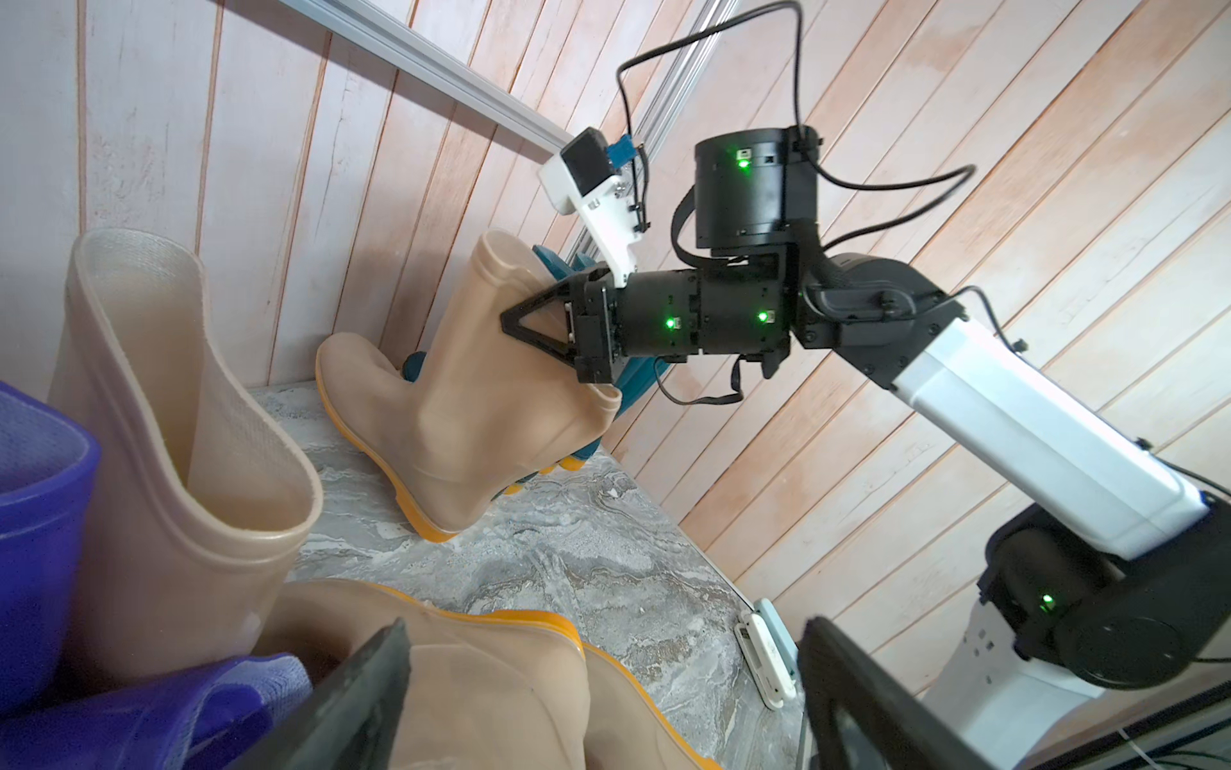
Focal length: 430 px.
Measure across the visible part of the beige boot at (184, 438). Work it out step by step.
True span ≈ 16.9 cm
Opposite edges: (170, 241), (200, 663)
Span in pixels = √((200 − 170)² + (663 − 241)²) = 423 px
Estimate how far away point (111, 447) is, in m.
0.131
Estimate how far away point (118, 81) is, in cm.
29.8
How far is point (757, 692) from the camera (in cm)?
56.5
